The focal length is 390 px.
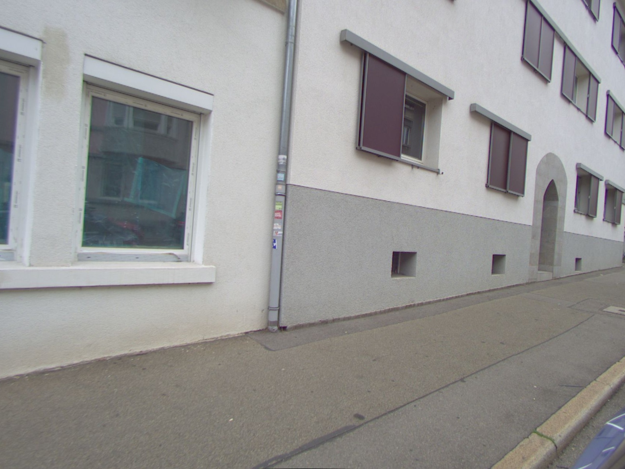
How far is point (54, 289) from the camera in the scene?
3.17 m

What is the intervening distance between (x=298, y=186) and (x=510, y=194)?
5.96 metres

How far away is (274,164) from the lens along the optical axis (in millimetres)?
4563

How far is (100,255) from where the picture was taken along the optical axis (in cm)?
354

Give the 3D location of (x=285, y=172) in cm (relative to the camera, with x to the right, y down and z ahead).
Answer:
(-32, -70, 453)

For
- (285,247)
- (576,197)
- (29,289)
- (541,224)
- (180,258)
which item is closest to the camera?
(29,289)

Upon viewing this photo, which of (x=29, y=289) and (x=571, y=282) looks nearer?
(x=29, y=289)

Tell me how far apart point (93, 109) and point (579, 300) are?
8.67m

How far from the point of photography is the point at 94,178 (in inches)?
138

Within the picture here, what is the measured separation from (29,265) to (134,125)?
58.7 inches

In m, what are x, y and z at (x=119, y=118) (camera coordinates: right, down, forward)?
(-1.82, -1.05, 3.61)

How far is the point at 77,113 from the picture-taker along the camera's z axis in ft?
10.6

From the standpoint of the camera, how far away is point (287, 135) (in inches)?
176

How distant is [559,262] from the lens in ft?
35.3

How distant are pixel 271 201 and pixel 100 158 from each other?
1.81 meters

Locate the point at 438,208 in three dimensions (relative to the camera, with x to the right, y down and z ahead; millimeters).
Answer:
(2143, -432, 6632)

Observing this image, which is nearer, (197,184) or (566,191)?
(197,184)

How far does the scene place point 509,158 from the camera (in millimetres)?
8211

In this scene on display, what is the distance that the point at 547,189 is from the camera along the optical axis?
9747 millimetres

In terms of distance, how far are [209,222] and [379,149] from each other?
2572mm

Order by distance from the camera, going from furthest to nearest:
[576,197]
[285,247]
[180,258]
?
[576,197], [285,247], [180,258]

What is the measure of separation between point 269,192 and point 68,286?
2221 millimetres

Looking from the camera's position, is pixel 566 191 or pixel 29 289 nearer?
pixel 29 289
